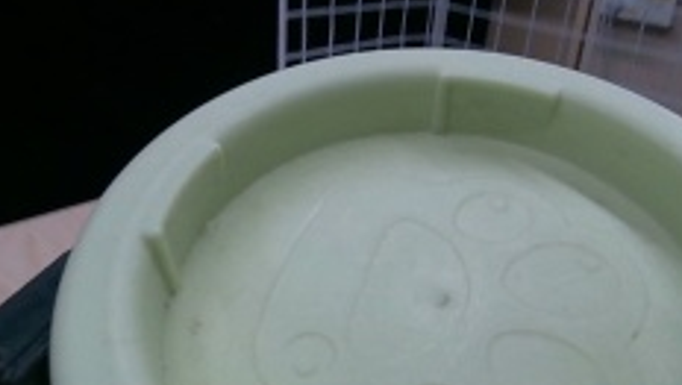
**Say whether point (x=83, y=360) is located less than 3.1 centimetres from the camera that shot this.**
nope

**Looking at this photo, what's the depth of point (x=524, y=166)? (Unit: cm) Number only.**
10.8

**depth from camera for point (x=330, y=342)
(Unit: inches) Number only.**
3.2

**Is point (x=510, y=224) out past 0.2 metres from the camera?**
nope

